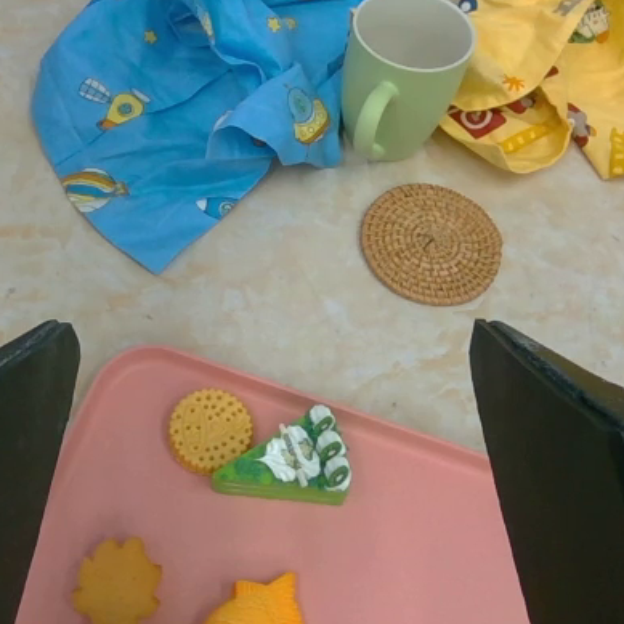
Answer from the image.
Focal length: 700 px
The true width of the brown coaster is 10.0 cm.
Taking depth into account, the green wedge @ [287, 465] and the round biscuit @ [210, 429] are 5.5 cm apart.
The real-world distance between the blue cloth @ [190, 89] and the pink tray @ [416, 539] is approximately 34.6 cm.
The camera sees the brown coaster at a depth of 47.7 cm.
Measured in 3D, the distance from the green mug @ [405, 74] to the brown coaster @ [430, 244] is 11.8 cm.
